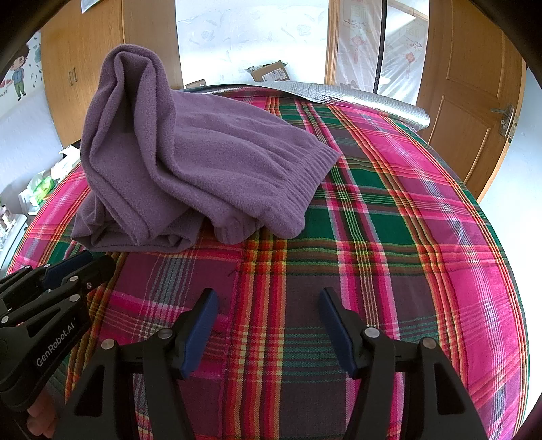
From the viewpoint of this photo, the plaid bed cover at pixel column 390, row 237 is 153 mm away.
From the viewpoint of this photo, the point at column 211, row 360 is 99 mm away.
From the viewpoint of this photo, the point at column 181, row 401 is 45 mm away.
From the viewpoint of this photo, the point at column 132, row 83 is 80 mm away.
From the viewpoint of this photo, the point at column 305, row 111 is 367 mm away.
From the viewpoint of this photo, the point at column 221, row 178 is 111 mm away.
